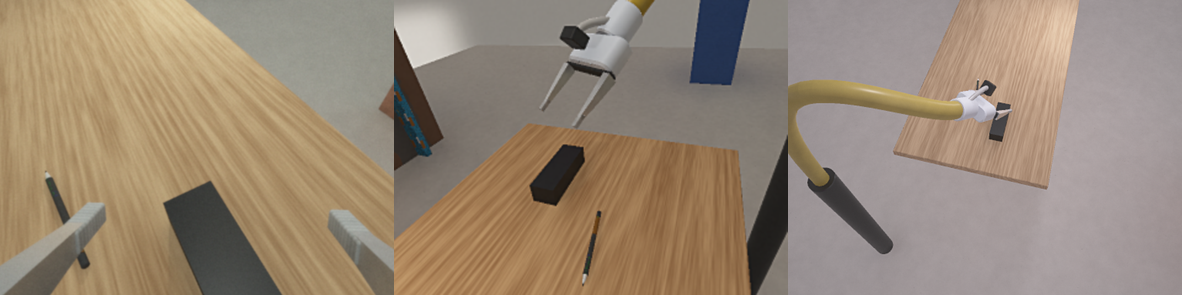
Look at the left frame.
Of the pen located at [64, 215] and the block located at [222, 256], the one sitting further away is the pen.
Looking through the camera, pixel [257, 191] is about 29 centimetres away.
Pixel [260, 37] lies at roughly 212 centimetres from the camera.
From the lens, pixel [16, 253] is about 27 centimetres away.
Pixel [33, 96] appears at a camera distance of 42 centimetres.
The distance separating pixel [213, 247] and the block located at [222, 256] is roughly 1 centimetre.
